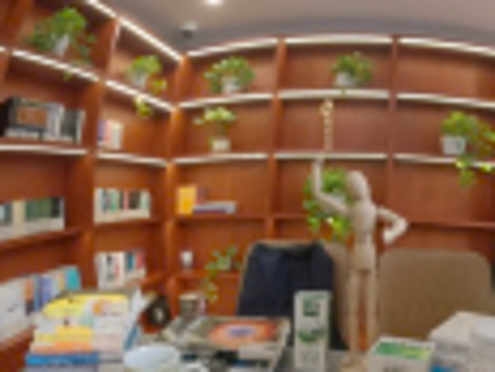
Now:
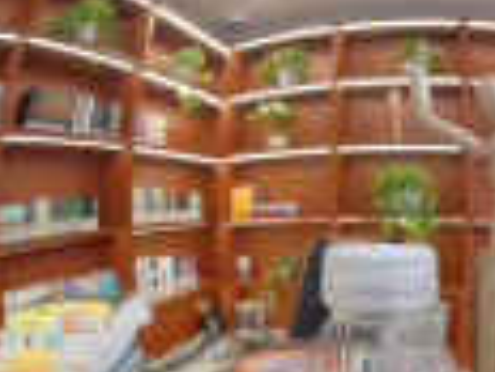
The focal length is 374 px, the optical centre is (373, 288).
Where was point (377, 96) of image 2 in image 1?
[312, 106]
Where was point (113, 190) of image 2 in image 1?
[77, 191]
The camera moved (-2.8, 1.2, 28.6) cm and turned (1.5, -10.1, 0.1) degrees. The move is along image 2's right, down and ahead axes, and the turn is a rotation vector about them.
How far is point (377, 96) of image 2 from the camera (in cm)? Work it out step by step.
Same point in image 1: (312, 106)
Lens distortion: too large to triangulate
Depth ≈ 219.3 cm
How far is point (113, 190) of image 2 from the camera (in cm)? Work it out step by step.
Same point in image 1: (77, 191)
Lens distortion: too large to triangulate
Depth ≈ 148.4 cm
